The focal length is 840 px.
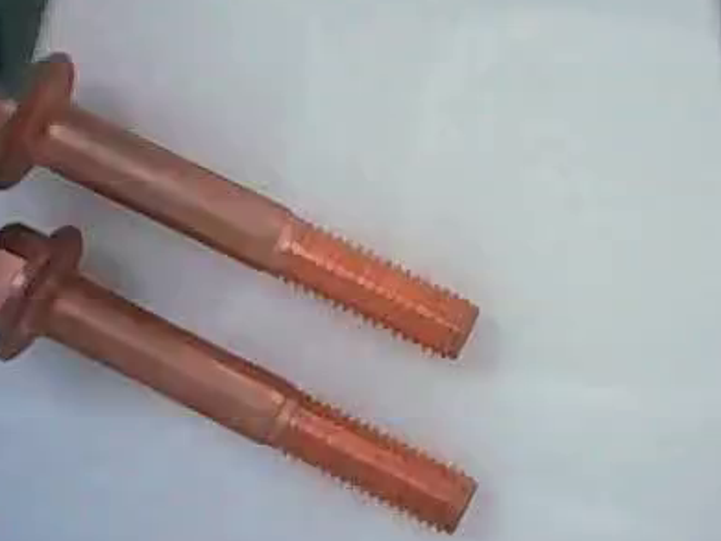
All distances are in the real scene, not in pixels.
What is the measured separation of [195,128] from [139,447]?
9.4 cm

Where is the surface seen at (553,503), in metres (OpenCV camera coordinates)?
(0.058, 0.070, 0.254)

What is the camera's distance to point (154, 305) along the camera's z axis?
247mm

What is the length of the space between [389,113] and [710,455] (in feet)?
0.465

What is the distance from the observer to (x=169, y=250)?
0.808ft

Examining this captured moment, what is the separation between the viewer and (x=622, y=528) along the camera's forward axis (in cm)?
25.4

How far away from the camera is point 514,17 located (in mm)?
243

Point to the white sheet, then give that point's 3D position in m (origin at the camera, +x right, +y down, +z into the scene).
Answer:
[638, 408], at (0.084, 0.042, 0.252)

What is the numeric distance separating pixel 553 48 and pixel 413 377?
0.348ft

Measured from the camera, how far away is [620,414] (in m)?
0.252

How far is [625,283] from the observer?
0.816 feet

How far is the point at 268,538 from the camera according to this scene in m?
0.255

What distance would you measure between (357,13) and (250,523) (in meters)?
0.153

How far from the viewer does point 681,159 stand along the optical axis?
246 millimetres

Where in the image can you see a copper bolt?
(215, 209)

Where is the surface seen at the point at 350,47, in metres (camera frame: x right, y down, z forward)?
(-0.003, -0.065, 0.244)
